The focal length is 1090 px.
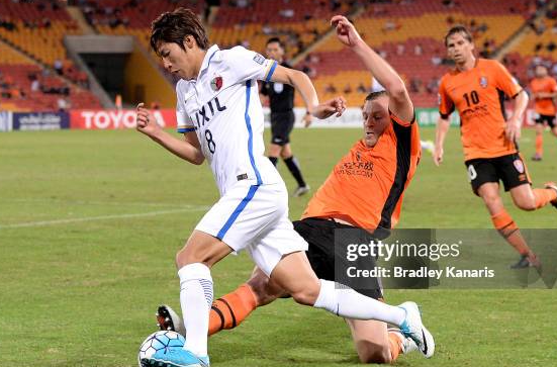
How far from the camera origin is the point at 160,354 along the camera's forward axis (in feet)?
18.8

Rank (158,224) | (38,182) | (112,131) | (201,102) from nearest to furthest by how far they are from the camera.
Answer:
(201,102) → (158,224) → (38,182) → (112,131)

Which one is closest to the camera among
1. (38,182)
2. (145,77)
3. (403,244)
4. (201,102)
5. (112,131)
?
(201,102)

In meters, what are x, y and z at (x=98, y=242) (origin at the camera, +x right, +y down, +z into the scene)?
(-1.99, 0.65, 12.06)

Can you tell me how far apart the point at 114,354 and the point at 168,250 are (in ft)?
16.3

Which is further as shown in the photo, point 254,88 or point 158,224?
point 158,224

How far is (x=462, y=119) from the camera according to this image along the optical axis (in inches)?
430

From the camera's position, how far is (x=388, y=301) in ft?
28.1

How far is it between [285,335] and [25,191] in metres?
12.0

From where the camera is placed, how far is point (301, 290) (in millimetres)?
5973

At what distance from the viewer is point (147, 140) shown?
122 ft

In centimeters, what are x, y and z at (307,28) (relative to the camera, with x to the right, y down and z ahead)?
(169, -891, 6287)

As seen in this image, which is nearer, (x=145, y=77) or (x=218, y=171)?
(x=218, y=171)

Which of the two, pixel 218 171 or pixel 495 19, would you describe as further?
pixel 495 19

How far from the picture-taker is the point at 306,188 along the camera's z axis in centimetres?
1789

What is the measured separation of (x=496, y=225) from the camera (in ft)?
34.0

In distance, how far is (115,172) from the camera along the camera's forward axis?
2291 centimetres

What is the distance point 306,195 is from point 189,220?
12.8 feet

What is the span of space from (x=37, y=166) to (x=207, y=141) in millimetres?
19301

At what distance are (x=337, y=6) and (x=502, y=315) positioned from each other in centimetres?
5817

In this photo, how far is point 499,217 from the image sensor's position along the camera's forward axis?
10364 mm

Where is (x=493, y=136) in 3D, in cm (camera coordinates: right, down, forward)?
(209, -45, 1060)

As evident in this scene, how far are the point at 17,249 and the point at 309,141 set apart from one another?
82.1 ft
